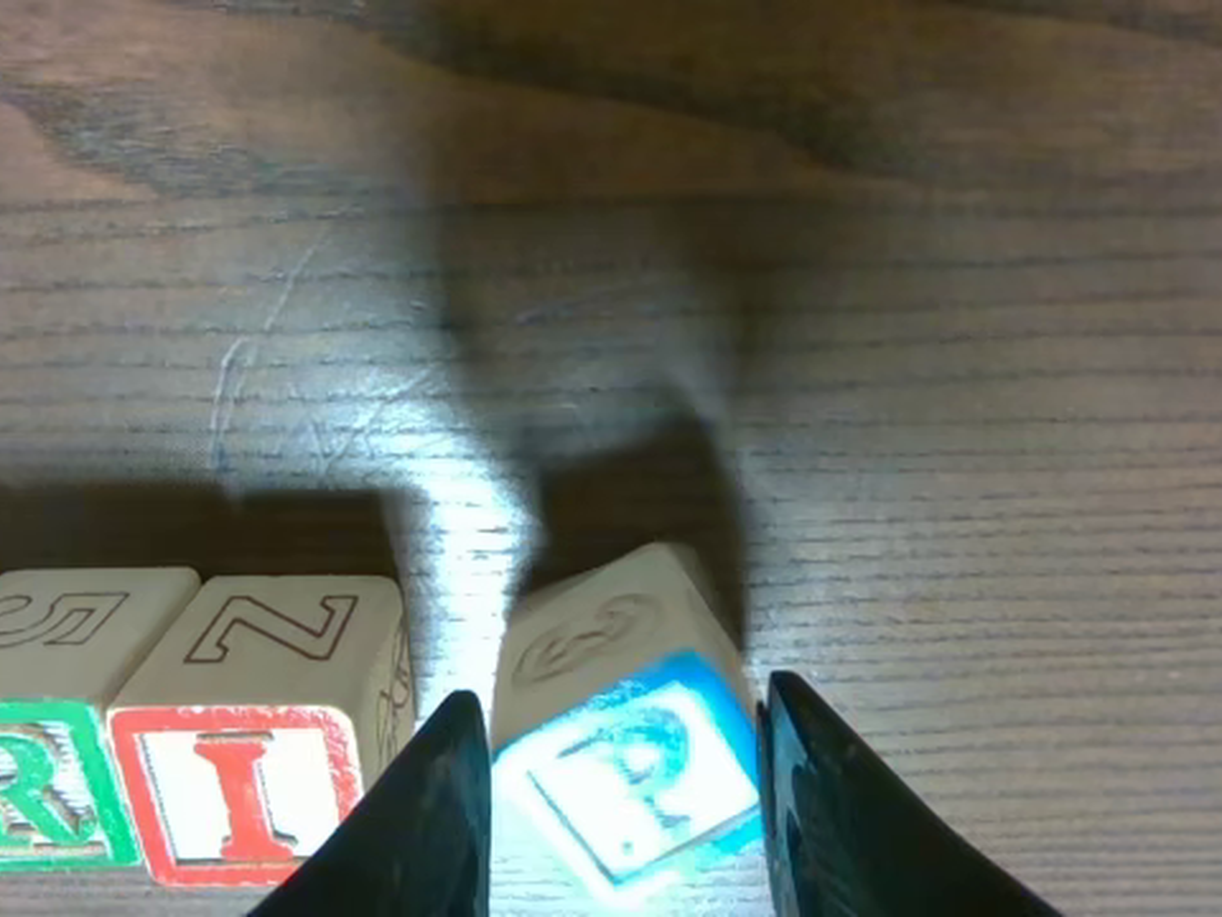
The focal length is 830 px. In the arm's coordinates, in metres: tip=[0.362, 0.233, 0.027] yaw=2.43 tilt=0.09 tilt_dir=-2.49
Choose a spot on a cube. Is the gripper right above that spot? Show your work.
Cube: pixel (622, 691)
Spot straight below the gripper: (603, 739)
Offset right in the picture ≈ 0.003 m
Offset up in the picture ≈ 0.006 m
Picture right, in the arm's axes = (cos(yaw), sin(yaw)) = (cos(2.43), sin(2.43)) = (-0.757, 0.653)
Picture up, in the arm's axes = (-sin(yaw), cos(yaw)) = (-0.653, -0.757)
Move = offset right * picture right + offset up * picture up = 0.003 * (-0.757, 0.653) + 0.006 * (-0.653, -0.757) = (-0.006, -0.003) m
New position = tip + move = (0.362, 0.233) + (-0.006, -0.003) = (0.356, 0.230) m
Distance to move = sqrt((-0.006)^2 + (-0.003)^2) = 0.007 m
Lined up (within 0.02 m)? 0.007 < 0.02, so yes
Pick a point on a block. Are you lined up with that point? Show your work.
Block: pixel (266, 704)
Spot straight below the gripper: (603, 739)
Offset right in the picture ≈ -0.040 m
Offset up in the picture ≈ 0.004 m
Picture right, in the arm's axes = (cos(yaw), sin(yaw)) = (cos(2.43), sin(2.43)) = (-0.757, 0.653)
Picture up, in the arm's axes = (-sin(yaw), cos(yaw)) = (-0.653, -0.757)
Move = offset right * picture right + offset up * picture up = -0.040 * (-0.757, 0.653) + 0.004 * (-0.653, -0.757) = (0.028, -0.029) m
New position = tip + move = (0.362, 0.233) + (0.028, -0.029) = (0.390, 0.204) m
Distance to move = sqrt(0.028^2 + (-0.029)^2) = 0.040 m
Lined up (within 0.02 m)? 0.040 >= 0.02, so no
